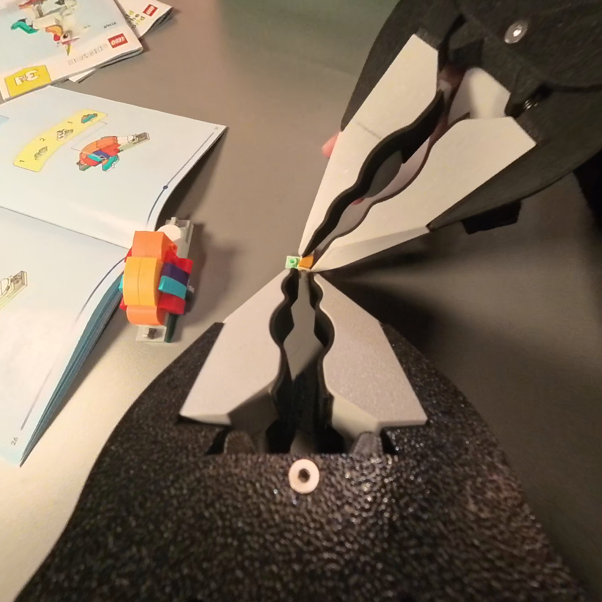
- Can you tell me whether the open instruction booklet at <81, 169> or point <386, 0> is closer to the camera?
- the open instruction booklet at <81, 169>
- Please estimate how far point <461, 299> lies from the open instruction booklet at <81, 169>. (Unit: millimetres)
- 264 millimeters
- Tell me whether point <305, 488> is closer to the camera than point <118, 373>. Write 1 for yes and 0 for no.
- 1
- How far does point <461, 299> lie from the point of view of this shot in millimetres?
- 152 millimeters
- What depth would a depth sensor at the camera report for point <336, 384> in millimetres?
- 72 millimeters
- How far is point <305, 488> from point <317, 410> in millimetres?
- 85 millimeters
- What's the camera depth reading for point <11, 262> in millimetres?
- 153 millimeters
